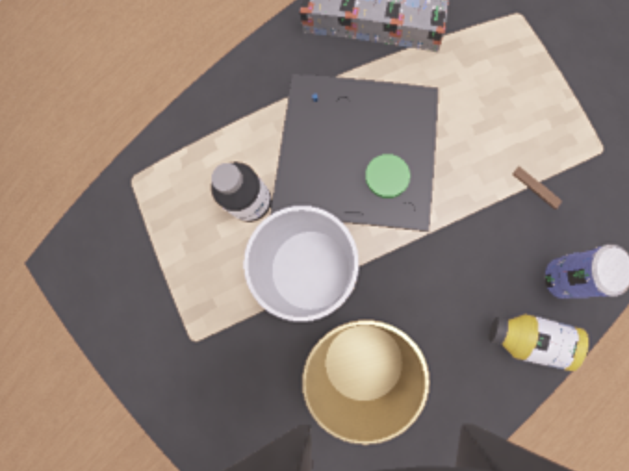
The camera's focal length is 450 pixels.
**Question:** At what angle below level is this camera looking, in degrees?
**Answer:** 80°.

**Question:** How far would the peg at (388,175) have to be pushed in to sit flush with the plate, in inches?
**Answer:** 0.5 inches.

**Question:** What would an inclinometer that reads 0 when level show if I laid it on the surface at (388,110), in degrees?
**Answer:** 0°.

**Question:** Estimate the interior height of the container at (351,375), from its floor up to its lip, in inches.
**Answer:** 5.6 inches.

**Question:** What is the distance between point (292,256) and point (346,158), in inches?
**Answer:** 5.5 inches.

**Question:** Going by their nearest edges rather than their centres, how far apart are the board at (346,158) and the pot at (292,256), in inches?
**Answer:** 0.4 inches.

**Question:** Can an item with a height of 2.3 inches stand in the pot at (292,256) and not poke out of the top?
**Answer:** Yes.

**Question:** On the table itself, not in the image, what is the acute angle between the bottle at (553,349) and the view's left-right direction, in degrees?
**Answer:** 15°.

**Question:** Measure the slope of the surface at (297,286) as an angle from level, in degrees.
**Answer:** 0°.

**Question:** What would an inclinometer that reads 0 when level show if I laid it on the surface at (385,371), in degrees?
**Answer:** 0°.

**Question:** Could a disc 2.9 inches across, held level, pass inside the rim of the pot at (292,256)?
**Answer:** Yes.

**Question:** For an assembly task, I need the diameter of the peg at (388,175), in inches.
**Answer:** 2.1 inches.

